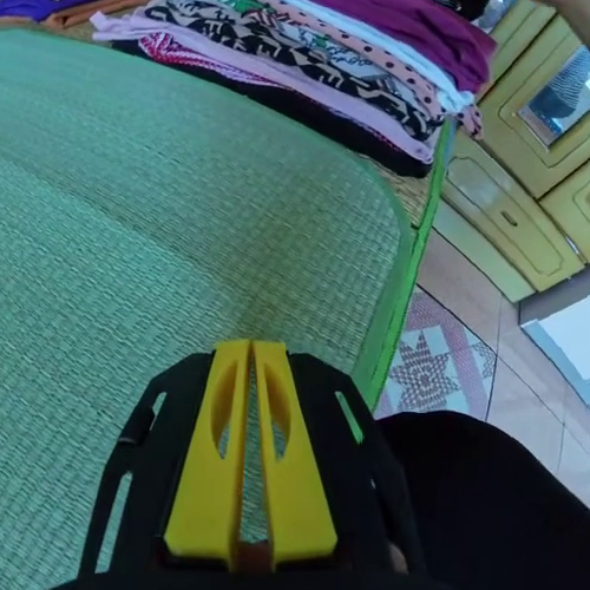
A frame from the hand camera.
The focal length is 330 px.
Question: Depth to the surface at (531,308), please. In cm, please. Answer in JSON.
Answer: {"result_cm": 114.8}

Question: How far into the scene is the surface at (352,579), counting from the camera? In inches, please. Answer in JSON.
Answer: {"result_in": 1.7}

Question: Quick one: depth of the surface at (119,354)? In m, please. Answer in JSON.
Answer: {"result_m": 0.148}

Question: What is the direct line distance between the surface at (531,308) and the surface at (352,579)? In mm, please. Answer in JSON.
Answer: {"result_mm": 1443}

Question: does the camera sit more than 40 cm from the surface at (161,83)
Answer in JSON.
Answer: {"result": false}

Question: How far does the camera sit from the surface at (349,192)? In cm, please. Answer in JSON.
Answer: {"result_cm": 27.4}

